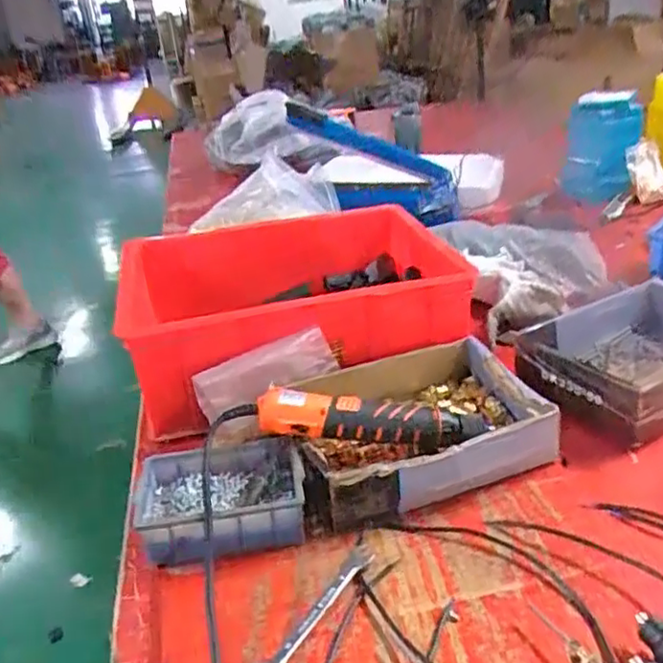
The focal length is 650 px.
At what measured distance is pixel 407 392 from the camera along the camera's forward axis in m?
0.74

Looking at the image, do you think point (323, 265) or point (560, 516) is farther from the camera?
point (323, 265)

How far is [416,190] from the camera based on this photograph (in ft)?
4.40

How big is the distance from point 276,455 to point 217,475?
0.06m

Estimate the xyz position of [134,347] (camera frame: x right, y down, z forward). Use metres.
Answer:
(-0.204, 0.016, 0.670)

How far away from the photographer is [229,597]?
1.753ft

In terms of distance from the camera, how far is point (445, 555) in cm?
55.1

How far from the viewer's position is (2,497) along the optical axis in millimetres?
2440

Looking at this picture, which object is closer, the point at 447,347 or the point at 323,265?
the point at 447,347

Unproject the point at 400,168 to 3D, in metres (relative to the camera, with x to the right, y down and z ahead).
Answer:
(0.148, -0.349, 1.386)

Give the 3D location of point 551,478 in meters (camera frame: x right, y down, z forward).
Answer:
(0.214, 0.143, 0.631)

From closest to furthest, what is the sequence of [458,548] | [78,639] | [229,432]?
[458,548], [229,432], [78,639]

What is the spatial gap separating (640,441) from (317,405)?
323mm

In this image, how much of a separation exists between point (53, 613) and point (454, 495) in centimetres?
165.4

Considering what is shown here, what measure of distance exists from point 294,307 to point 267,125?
0.98 meters

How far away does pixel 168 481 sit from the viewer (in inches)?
24.49

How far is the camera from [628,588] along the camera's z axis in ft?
1.65

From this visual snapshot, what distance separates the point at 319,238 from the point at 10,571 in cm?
153.8

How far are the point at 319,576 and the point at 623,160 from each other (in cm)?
112.9

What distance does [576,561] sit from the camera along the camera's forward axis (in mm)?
532

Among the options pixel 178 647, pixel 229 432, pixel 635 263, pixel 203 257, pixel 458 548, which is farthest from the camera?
pixel 635 263

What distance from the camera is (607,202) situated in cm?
131.3

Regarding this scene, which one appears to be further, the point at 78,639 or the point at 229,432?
the point at 78,639
